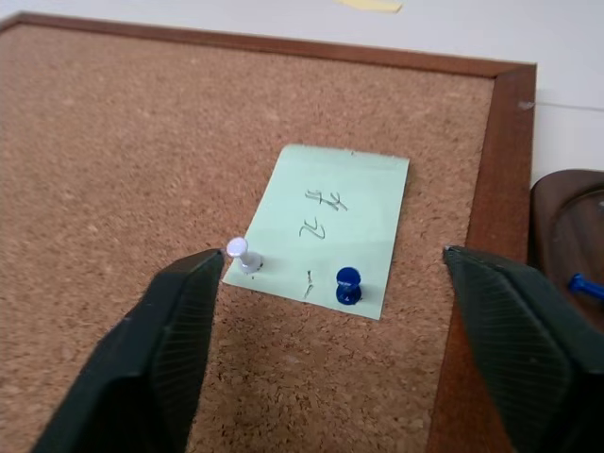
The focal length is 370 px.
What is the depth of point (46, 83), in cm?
22.2
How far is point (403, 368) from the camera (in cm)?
9.7
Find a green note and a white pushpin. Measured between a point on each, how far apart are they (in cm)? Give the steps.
Green note: pixel (334, 224), depth ≈ 13.1 cm
White pushpin: pixel (240, 253), depth ≈ 11.3 cm
Gap across the image ≈ 3.2 cm
Depth gap = 13.1 − 11.3 = 1.8 cm
Distance = √(gap across the image² + depth gap²) = √(3.2² + 1.8²) = 3.7 cm
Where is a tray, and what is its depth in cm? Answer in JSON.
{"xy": [566, 222], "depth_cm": 12.6}
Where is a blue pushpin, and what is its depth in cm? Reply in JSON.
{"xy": [348, 286], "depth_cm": 10.3}
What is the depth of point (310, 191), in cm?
14.3
